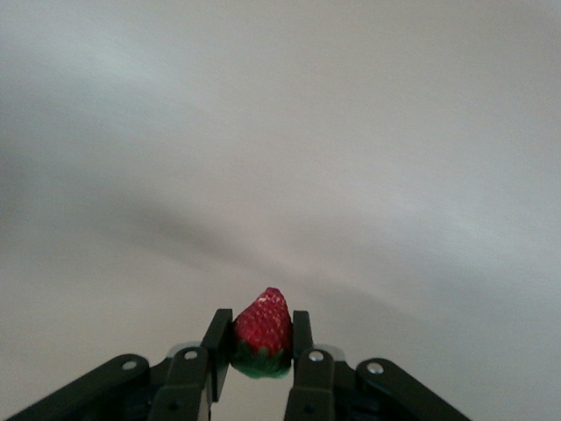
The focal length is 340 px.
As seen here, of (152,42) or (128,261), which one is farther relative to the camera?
(128,261)

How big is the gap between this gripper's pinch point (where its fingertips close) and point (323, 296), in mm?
119

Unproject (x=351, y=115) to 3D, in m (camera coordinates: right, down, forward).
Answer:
(0.051, -0.074, 0.254)

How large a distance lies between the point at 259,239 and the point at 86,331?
0.163m

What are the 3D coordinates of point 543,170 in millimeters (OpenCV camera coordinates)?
(202, -34, 261)

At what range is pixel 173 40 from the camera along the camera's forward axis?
24.5cm

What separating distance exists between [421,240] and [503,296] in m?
0.086

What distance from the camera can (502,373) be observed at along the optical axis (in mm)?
287

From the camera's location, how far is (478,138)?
0.843 feet

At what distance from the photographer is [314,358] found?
0.117 metres

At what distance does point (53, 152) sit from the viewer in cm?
25.6

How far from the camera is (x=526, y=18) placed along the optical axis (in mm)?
245

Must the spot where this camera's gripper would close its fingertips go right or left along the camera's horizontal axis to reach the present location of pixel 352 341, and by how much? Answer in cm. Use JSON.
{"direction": "right", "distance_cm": 6.8}

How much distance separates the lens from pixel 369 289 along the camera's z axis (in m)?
0.274

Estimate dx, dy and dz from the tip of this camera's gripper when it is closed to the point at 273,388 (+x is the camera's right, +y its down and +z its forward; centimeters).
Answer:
(0.2, 8.6, 12.3)

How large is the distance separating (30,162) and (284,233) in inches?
7.95

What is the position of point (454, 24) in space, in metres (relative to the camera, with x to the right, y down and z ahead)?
(0.125, -0.139, 0.245)

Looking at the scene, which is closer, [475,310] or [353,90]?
[353,90]

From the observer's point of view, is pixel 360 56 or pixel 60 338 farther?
pixel 60 338

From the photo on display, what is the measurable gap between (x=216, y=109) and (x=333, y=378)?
8.09 inches

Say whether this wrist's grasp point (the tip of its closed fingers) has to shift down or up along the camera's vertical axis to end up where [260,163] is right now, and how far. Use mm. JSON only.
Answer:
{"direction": "up", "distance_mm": 101}

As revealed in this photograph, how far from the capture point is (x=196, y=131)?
25.5cm

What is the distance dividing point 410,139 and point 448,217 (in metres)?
0.068

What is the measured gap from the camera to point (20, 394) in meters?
0.286

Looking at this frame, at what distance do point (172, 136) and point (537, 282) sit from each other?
31.4 cm
